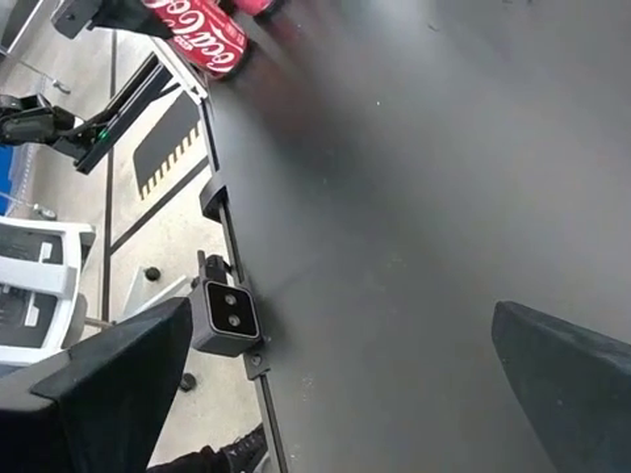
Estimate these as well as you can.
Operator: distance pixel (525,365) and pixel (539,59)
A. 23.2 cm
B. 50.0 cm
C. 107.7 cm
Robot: A
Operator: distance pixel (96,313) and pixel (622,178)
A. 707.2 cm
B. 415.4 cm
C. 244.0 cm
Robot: C
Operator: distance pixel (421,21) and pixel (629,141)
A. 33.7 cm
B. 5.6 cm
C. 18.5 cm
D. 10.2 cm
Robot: C
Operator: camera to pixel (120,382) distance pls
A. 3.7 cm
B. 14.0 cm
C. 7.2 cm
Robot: C
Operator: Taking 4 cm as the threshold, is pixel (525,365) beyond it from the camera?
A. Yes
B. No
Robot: A
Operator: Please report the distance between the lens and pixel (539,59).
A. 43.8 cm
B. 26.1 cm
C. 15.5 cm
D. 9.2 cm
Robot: B
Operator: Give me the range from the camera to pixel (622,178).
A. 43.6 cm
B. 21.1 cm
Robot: B
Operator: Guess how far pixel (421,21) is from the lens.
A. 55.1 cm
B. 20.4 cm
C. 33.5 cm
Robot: C
